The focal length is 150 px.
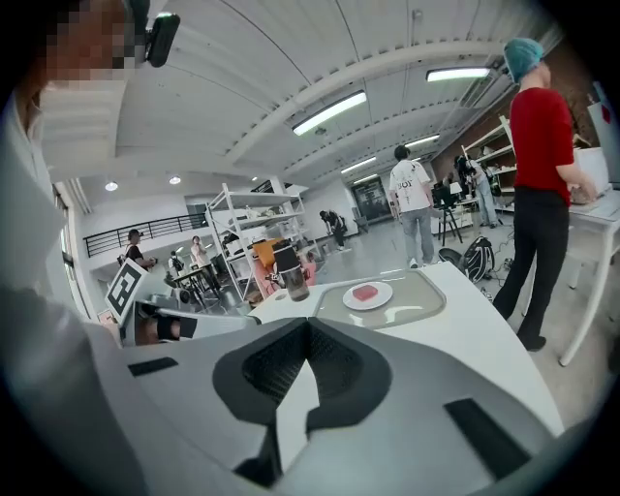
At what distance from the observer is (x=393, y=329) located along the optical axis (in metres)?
0.268

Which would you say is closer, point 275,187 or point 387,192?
point 275,187

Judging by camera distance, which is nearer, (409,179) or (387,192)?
(409,179)

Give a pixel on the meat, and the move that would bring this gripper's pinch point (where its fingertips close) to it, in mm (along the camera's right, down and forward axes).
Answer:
[365,291], offset (187, 90, 323)

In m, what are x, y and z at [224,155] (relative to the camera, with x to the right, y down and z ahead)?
(-1.653, -1.779, 2.387)

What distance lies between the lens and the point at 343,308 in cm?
42.6

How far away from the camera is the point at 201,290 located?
3883 mm

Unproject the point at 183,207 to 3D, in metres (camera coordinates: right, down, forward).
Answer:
(-6.833, -2.077, 6.473)

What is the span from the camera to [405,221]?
5.637 feet

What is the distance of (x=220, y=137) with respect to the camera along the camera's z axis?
1.868m

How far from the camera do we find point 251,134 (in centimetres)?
201.6

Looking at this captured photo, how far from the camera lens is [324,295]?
54.1cm

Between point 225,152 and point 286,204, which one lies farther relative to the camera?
point 286,204

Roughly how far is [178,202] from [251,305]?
314.54 inches

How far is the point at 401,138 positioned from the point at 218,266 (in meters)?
8.325

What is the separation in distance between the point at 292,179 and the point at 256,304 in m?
4.162

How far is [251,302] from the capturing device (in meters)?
2.197

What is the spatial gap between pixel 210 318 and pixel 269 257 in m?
1.840
